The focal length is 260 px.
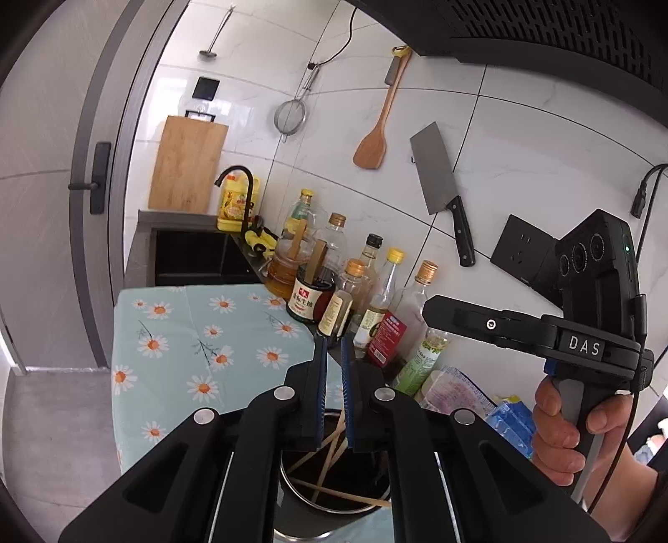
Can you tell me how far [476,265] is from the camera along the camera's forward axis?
39.9 cm

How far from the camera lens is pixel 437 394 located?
1.183 feet

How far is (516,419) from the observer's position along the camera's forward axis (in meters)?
0.28

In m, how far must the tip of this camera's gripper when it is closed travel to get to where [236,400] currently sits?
0.31

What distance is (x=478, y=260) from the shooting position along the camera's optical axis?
39.5 centimetres

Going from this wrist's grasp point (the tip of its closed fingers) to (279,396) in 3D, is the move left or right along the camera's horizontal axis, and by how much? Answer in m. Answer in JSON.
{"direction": "left", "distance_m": 0.018}

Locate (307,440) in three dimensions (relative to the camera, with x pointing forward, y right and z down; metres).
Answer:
(0.066, -0.009, 0.048)

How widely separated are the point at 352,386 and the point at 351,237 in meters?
0.57

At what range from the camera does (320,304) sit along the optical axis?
0.58m

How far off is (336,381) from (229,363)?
198 millimetres

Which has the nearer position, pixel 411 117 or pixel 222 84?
pixel 411 117

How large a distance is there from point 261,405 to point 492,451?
0.07 meters

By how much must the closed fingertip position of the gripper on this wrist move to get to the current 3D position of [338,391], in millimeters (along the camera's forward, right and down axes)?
(309, 6, 169)

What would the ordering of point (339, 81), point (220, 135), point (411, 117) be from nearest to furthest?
point (411, 117) < point (339, 81) < point (220, 135)

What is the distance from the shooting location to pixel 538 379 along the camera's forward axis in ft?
0.99

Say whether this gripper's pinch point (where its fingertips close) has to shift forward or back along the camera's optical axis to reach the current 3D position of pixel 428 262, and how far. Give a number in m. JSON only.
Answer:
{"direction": "forward", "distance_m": 0.302}

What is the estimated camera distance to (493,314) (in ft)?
0.38

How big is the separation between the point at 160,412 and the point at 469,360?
1.679ft

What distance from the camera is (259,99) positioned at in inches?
31.50

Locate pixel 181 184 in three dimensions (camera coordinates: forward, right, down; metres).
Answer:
(0.798, -0.580, -0.357)

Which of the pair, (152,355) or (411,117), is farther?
(411,117)

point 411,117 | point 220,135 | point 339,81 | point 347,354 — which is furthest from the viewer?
point 220,135

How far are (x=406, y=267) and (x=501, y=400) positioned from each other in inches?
12.71

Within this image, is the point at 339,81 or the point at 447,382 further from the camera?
the point at 339,81

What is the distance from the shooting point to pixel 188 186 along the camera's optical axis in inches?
32.30

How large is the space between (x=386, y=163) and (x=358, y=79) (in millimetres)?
332

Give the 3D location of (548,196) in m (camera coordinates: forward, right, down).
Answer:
(0.287, 0.336, -0.131)
